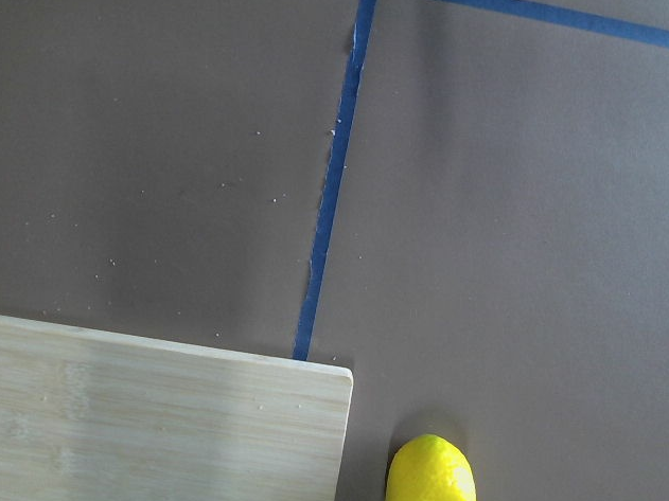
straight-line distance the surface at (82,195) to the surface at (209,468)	19.4 cm.
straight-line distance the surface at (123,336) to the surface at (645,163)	35.2 cm.
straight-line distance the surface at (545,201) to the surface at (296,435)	22.0 cm.
